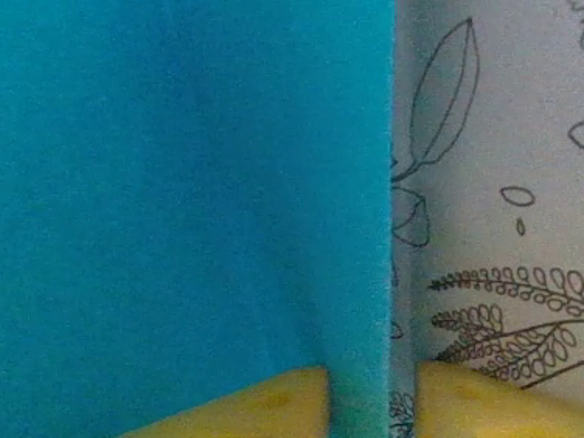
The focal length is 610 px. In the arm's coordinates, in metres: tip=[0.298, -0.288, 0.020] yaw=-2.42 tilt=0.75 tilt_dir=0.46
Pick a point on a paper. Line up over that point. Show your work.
Paper: pixel (109, 109)
Where the gripper would land: (374, 393)
Error right in the picture ≈ -0.039 m
Error up in the picture ≈ 0.044 m
Picture right, in the arm's axes = (cos(yaw), sin(yaw)) = (cos(-2.42), sin(-2.42)) = (-0.751, -0.661)
Picture up, in the arm's axes = (-sin(yaw), cos(yaw)) = (0.661, -0.751)
Move = error right × picture right + error up × picture up = -0.039 × (-0.751, -0.661) + 0.044 × (0.661, -0.751) = (0.058, -0.007) m
Goal = tip + move = (0.298, -0.288) + (0.058, -0.007) = (0.356, -0.295) m
Length of the move = √(0.058² + (-0.007)²) = 0.058 m
Lined up before moving (within 0.02 m)? 0.058 ≥ 0.02, so no
